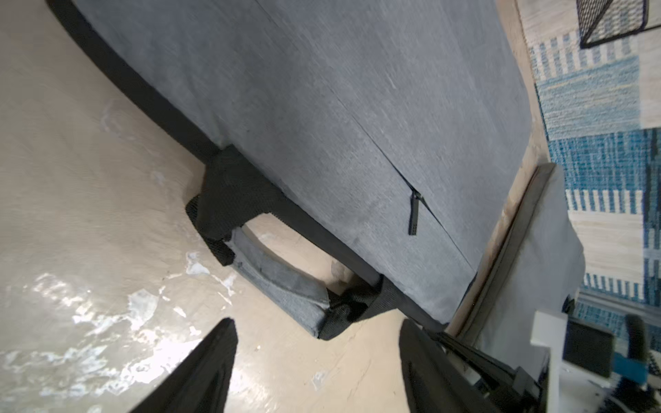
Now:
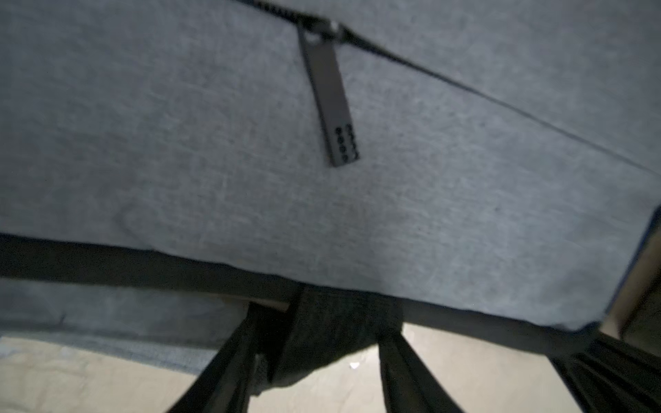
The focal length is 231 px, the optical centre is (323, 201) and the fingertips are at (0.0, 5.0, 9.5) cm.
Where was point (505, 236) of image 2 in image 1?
[436, 276]
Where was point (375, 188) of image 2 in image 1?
[414, 245]
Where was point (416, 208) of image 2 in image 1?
[422, 256]
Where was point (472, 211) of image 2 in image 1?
[432, 263]
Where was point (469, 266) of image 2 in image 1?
[426, 283]
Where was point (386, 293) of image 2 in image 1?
[401, 289]
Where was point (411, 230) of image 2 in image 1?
[419, 263]
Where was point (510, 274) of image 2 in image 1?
[434, 291]
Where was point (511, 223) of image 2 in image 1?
[439, 272]
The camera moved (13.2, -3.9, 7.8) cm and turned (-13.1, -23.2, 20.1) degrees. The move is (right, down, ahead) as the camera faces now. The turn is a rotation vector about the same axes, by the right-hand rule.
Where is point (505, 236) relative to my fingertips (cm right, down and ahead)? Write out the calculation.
Same point in image 1: (436, 276)
Lens distortion: small
With the camera's turn undone = (436, 276) rotated by (13.1, 23.2, -20.1) degrees = (601, 161)
Disparity in x = 601 - 505 = 96 px
Pixels from centre = 601 - 323 = 278 px
Depth = (focal length · move right - pixels from centre · move ahead) / disparity = (231 · 13.2 - 278 · 7.8) / 96 = (3049.2 - 2168.4) / 96 = 880.8 / 96 = 9.2 cm
Right of the camera = (x - centre x) · depth / focal length = (505 - 323) · 9.2 / 231 = 7.2 cm
Down from the camera = (y - centre y) · depth / focal length = (236 - 201) · 9.2 / 231 = 1.4 cm
Offset = (right, down, depth) - fingertips = (7.2, 1.4, 9.2) - (0.0, 5.0, 9.5) = (7.2, -3.6, -0.3) cm
Is that point where the fingertips would close? no
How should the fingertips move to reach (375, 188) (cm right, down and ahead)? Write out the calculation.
Same point in image 1: (414, 245)
Lens distortion: small
With the camera's turn undone = (414, 245) rotated by (13.1, 23.2, -20.1) degrees = (553, 133)
Disparity in x = 553 - 375 = 178 px
Pixels from centre = 553 - 323 = 230 px
Depth = (focal length · move right - pixels from centre · move ahead) / disparity = (231 · 13.2 - 230 · 7.8) / 178 = (3049.2 - 1794) / 178 = 1255.2 / 178 = 7.1 cm
Right of the camera = (x - centre x) · depth / focal length = (375 - 323) · 7.1 / 231 = 1.6 cm
Down from the camera = (y - centre y) · depth / focal length = (188 - 201) · 7.1 / 231 = -0.4 cm
Offset = (right, down, depth) - fingertips = (1.6, -0.4, 7.1) - (0.0, 5.0, 9.5) = (1.6, -5.4, -2.4) cm
Is that point where the fingertips would close? no
